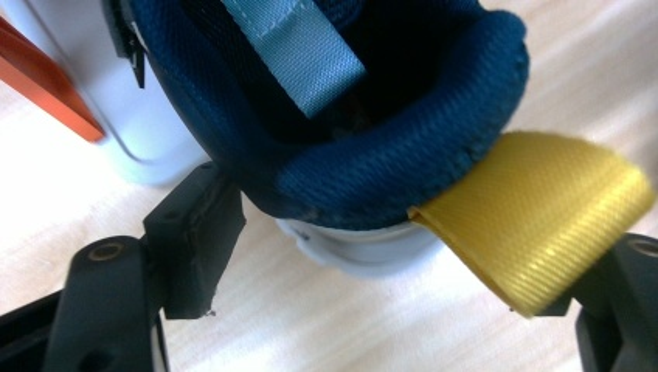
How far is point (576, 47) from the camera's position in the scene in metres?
0.163

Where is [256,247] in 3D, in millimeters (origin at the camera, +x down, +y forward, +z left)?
(28, 156, 33)

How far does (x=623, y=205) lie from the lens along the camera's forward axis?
6.5 centimetres

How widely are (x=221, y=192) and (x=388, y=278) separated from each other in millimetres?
96

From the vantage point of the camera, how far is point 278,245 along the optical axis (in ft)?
0.512

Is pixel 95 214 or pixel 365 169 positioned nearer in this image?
pixel 365 169

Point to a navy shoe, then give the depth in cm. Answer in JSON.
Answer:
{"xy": [373, 172], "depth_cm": 7.4}

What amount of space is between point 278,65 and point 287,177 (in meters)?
0.030

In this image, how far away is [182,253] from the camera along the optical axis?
7.4 cm

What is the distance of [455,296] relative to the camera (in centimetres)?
15.6

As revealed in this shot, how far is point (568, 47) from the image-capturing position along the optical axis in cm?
16.3

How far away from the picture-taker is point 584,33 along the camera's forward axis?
0.164 metres

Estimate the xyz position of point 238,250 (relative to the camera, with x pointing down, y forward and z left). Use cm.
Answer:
(3.0, 15.6, 4.2)

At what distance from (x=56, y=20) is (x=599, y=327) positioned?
8.74 inches

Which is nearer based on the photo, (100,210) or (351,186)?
(351,186)

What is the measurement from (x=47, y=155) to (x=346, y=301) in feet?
0.509

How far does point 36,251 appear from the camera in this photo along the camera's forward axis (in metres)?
0.154
